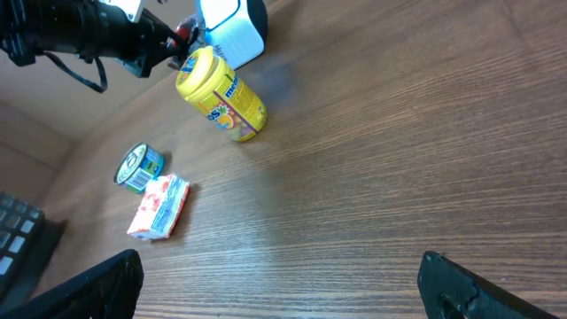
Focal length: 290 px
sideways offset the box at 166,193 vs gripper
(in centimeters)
left 12.9cm
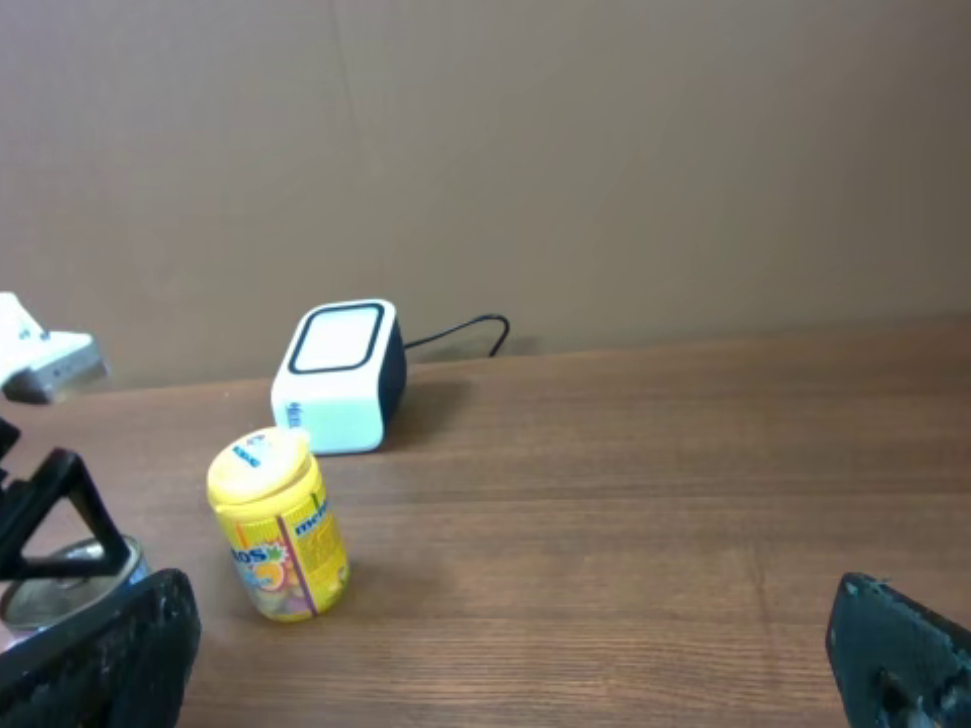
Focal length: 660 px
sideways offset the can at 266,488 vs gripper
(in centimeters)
left 12.5cm
